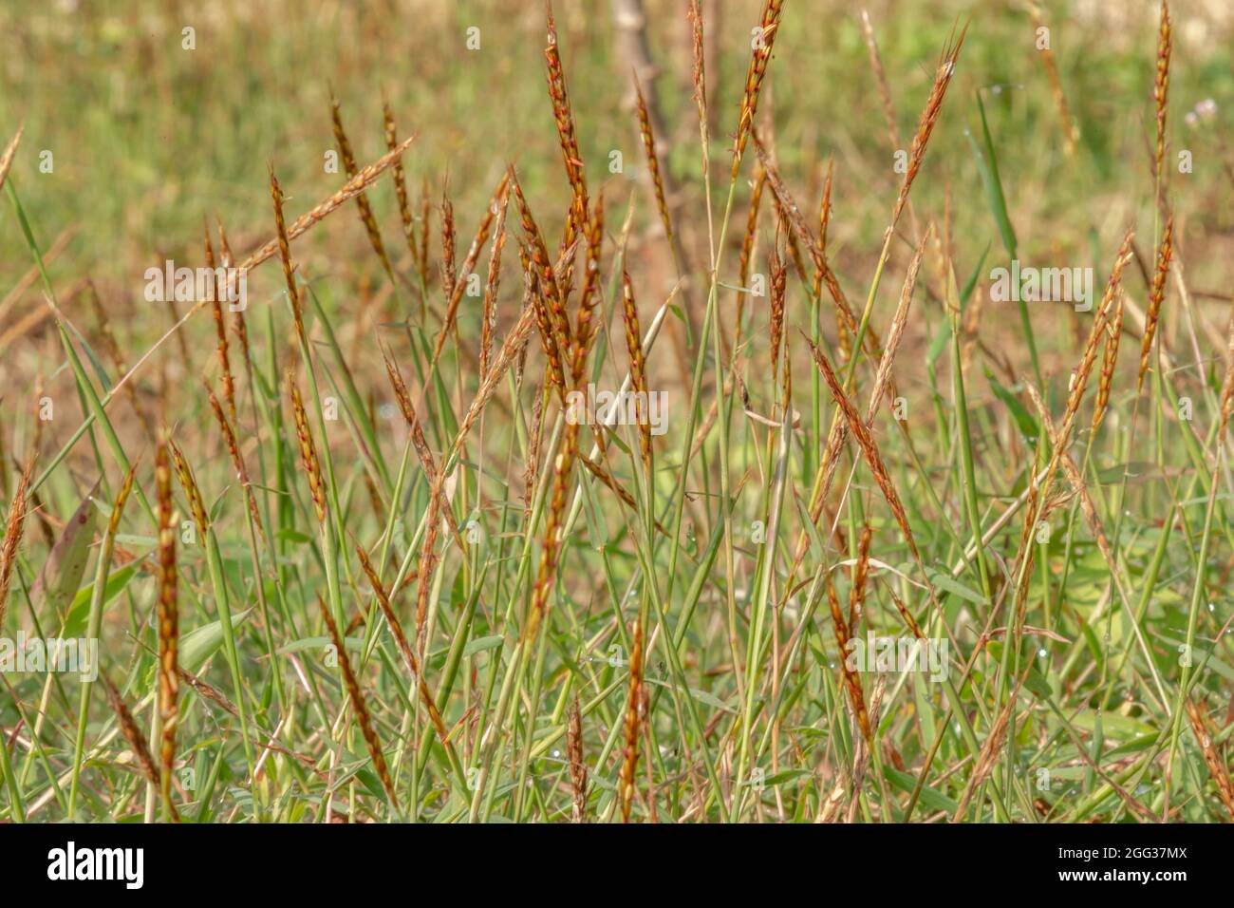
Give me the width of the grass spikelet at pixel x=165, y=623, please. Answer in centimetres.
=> My estimate is 0.5 centimetres.
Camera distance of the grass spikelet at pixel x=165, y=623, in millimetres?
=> 556 millimetres from the camera.
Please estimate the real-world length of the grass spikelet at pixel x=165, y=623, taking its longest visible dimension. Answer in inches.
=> About 3.9 inches.
